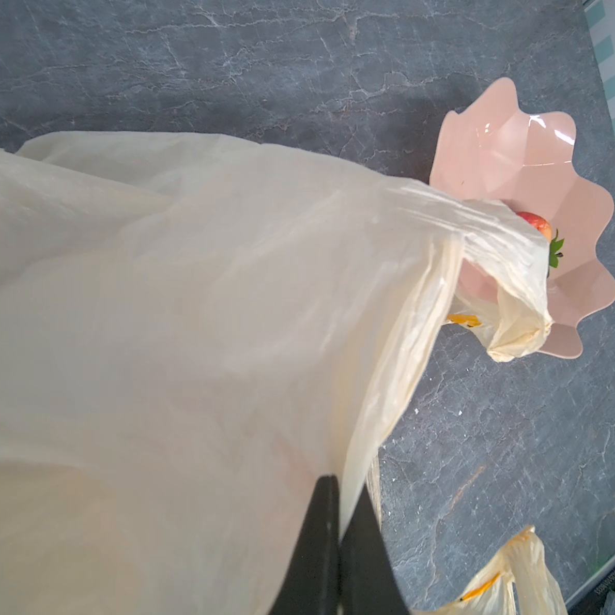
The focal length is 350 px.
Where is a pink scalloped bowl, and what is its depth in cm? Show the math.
Pixel: (507, 162)
Opposite edges: (470, 105), (604, 307)
Size in pixels = √((604 − 470)² + (307 − 105)²) = 242 px
Actual size ≈ 24.4 cm
Distance = focal length × actual size / size in pixels = 350 × 24.4 / 242 = 35.3 cm
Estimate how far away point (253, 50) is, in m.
0.30
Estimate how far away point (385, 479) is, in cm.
30.4
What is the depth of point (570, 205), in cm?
39.9
